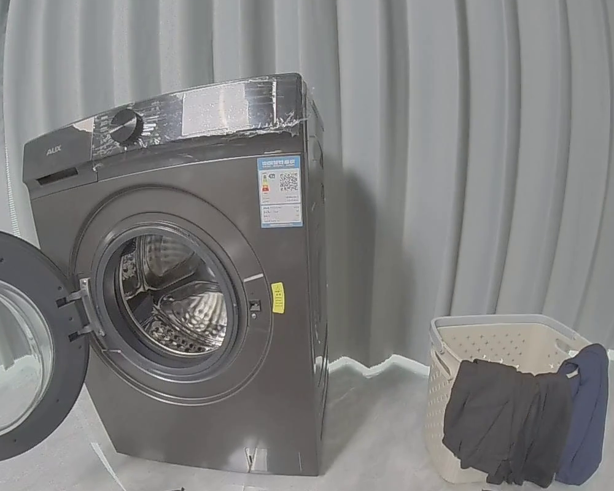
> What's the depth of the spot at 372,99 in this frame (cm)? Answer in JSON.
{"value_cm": 97.3}
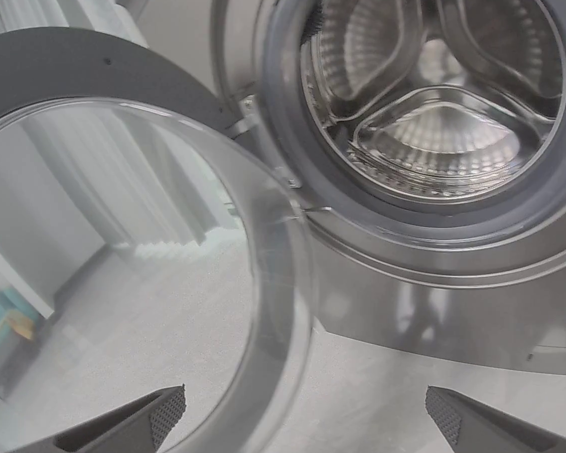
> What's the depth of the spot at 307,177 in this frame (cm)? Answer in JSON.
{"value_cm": 32.9}
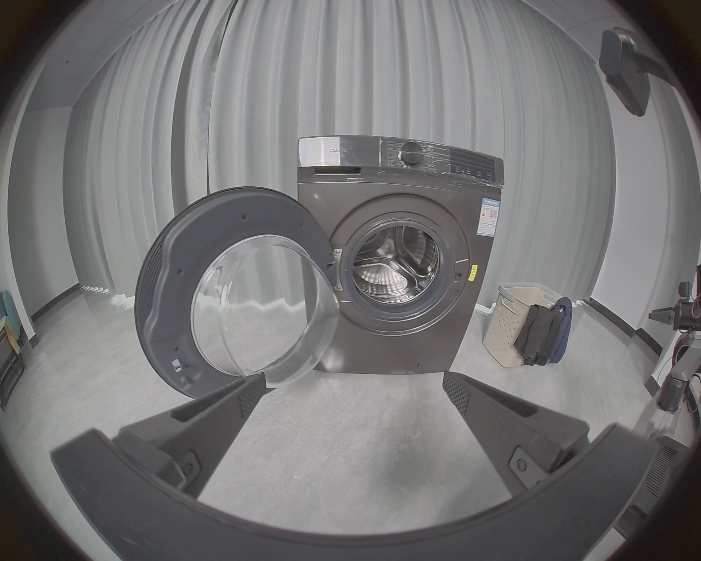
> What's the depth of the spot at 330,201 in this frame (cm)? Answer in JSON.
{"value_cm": 48.8}
